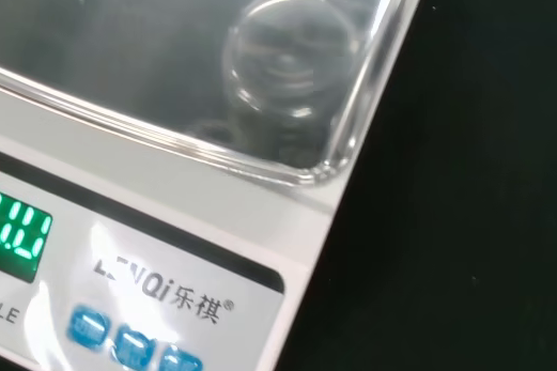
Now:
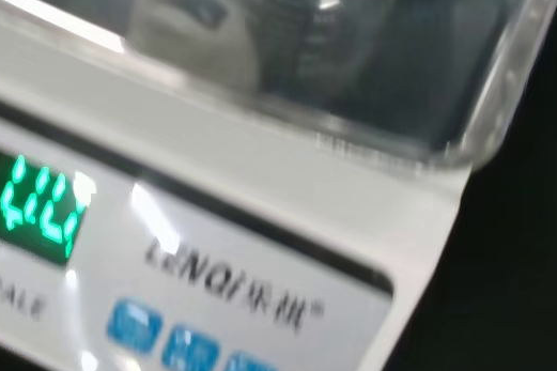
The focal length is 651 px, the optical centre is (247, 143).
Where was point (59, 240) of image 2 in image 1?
[28, 257]
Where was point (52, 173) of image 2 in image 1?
[23, 204]
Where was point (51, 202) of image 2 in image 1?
[22, 228]
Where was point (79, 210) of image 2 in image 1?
[44, 233]
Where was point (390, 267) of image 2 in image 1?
[280, 270]
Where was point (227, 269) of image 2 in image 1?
[159, 277]
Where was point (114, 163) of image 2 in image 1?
[71, 195]
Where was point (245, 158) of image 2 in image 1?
[171, 189]
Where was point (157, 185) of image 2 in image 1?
[104, 212]
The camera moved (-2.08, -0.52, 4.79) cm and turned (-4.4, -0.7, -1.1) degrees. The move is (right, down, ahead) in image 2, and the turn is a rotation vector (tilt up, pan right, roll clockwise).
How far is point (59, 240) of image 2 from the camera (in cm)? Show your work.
Same point in image 1: (28, 257)
Lens distortion: small
Corrected for the turn = (28, 257) rotated by (4.4, 0.7, 1.1) degrees = (37, 202)
Parallax in y = 202 − 240 = -38 px
Pixels from centre = 202 − 143 = 59 px
Depth = (focal length × move down − pixels from centre × move ahead) ÷ parallax = (651 × (-0.52) − 59 × 4.79) ÷ (-38) = (-338.52 − 282.61) ÷ (-38) = -621.13 ÷ (-38) = 16.3 cm
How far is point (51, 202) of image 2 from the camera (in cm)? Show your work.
Same point in image 1: (22, 228)
Lens distortion: small
Corrected for the turn = (22, 228) rotated by (4.4, 0.7, 1.1) degrees = (31, 173)
Parallax in y = 173 − 202 = -29 px
Pixels from centre = 173 − 143 = 30 px
Depth = (focal length × move down − pixels from centre × move ahead) ÷ parallax = (651 × (-0.52) − 30 × 4.79) ÷ (-29) = (-338.52 − 143.7) ÷ (-29) = -482.22 ÷ (-29) = 16.6 cm
